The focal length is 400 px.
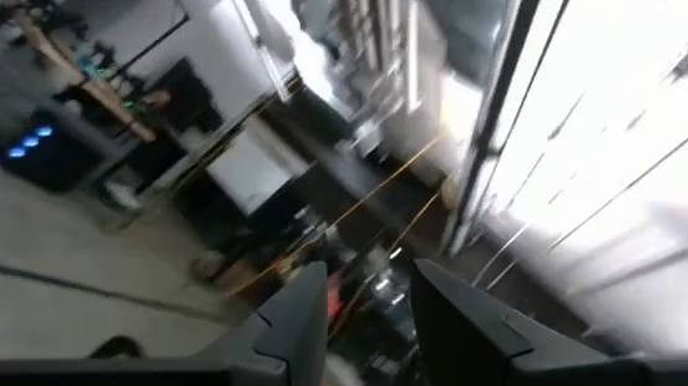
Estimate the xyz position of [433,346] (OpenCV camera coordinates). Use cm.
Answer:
(2.0, 3.4, 8.8)

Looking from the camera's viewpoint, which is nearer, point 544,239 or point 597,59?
point 597,59

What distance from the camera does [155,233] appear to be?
482.2 centimetres

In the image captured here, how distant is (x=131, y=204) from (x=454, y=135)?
3.59 meters

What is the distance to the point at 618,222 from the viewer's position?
3.06 m

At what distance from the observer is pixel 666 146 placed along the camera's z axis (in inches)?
90.56

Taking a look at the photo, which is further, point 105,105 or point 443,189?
point 443,189

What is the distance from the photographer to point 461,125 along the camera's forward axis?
158.06 inches

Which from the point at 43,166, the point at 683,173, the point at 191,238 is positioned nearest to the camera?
the point at 683,173

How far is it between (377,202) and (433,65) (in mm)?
2166

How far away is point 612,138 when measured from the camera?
249.8 centimetres

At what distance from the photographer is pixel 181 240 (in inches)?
217.12

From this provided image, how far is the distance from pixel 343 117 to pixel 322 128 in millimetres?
328

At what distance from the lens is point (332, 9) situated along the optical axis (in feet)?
13.81

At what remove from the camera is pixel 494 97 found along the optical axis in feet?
7.63

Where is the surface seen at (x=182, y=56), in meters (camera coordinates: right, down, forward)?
(-1.787, -1.507, 4.453)

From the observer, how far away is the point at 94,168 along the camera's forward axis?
3342 millimetres

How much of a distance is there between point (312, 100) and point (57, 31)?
302.9 centimetres

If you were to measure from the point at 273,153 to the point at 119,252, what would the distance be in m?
2.46

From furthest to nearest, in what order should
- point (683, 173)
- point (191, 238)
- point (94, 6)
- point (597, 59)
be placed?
point (191, 238) > point (94, 6) > point (683, 173) > point (597, 59)

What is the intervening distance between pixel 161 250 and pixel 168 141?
1.25m

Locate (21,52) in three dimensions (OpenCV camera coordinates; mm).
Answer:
(-2255, -981, 2767)

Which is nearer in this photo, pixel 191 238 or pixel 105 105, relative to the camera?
pixel 105 105
